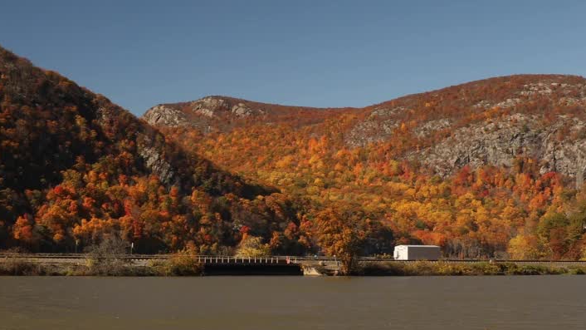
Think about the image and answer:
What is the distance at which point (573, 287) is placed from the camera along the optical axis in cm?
6798

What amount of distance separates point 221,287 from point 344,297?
46.4 ft

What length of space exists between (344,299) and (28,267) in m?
34.8

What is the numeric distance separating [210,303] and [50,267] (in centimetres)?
3370

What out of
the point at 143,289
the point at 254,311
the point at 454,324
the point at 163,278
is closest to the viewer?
the point at 454,324

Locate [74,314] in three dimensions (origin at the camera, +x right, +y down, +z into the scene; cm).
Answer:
(-1004, 687, 3551)

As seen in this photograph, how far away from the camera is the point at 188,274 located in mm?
78398

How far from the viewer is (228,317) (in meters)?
35.7

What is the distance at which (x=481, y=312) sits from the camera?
1593 inches

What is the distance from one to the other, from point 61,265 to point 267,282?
19736mm

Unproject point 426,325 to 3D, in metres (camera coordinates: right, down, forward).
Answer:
(5.41, 6.57, 33.00)

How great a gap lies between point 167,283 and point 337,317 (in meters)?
32.0

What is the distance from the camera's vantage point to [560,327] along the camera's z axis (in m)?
33.1

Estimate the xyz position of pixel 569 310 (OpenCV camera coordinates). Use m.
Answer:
(14.31, 7.57, 42.63)

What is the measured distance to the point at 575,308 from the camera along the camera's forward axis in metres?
44.0

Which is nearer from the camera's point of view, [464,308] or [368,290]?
[464,308]

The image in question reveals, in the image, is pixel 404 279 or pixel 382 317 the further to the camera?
pixel 404 279

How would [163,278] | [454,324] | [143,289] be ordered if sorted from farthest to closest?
1. [163,278]
2. [143,289]
3. [454,324]

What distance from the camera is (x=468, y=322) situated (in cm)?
3486

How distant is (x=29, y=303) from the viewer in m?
41.1

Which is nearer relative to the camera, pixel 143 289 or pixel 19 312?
pixel 19 312

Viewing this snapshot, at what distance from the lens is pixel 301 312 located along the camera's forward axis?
3974cm

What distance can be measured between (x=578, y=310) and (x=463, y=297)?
11.0 meters
